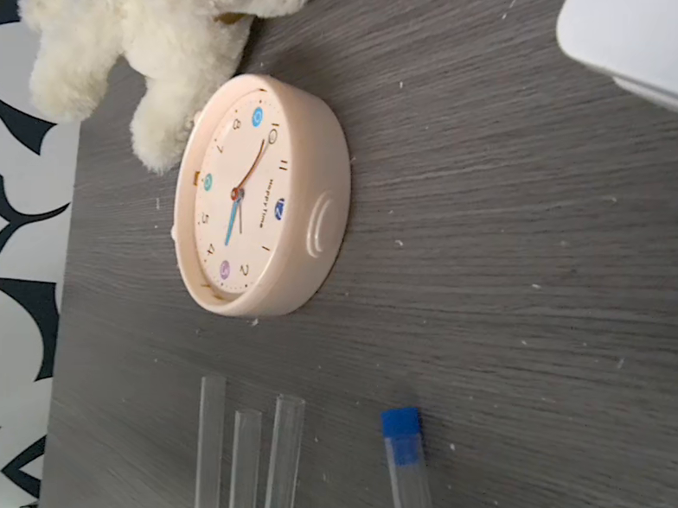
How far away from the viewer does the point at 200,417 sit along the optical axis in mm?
379

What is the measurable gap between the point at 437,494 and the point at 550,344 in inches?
3.00

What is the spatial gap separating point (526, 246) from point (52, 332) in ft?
2.075

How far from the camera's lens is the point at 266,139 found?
288 millimetres

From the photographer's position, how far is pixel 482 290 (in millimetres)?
233

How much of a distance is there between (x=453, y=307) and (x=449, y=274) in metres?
0.013

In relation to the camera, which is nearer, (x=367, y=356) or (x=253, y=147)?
(x=367, y=356)

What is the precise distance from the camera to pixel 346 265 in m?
0.289

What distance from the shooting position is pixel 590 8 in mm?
148

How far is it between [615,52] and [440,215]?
0.374 feet

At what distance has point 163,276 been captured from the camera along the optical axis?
0.444 meters

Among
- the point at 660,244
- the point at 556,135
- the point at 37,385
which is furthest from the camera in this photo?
the point at 37,385

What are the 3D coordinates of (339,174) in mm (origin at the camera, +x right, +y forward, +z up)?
(-1, 282, 36)

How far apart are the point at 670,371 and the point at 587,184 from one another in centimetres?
6.1

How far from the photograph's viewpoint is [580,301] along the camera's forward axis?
0.204 m

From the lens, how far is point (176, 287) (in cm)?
42.5

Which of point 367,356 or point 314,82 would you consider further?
point 314,82

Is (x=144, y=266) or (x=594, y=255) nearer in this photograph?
(x=594, y=255)

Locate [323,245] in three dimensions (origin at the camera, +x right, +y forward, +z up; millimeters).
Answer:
(-9, 280, 4)

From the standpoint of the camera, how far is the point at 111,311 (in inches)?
20.80

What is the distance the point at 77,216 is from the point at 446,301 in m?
0.530

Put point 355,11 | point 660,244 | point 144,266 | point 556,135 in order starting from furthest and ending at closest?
point 144,266 → point 355,11 → point 556,135 → point 660,244

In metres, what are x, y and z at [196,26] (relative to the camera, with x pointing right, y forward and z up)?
(-0.079, 0.312, 0.118)
